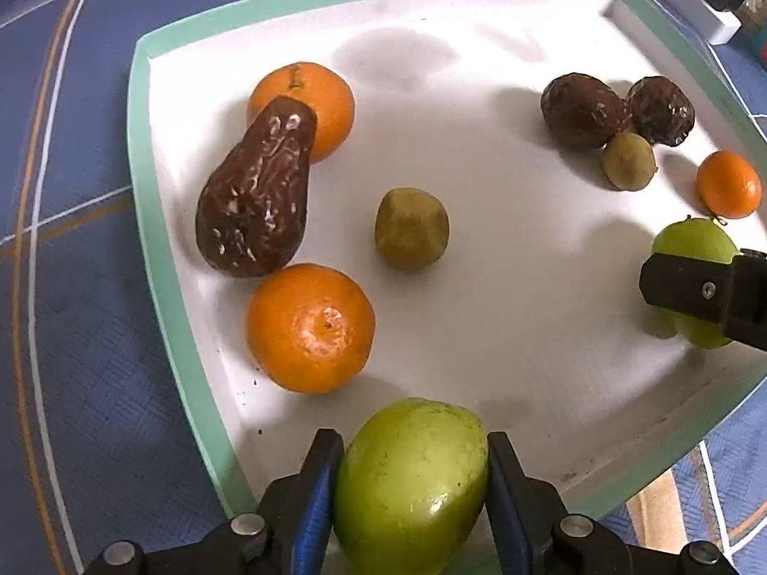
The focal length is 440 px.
**Shifting the wrinkled brown pear-shaped fruit seen at column 256, row 195 which way, right or left in the camera view, would widen the horizontal gap between it and the small olive-brown fruit seen at column 412, row 228?**
left

**For someone standing behind the camera and looking the same way, is the wrinkled brown pear-shaped fruit seen at column 256, row 195 to their left or right?**
left

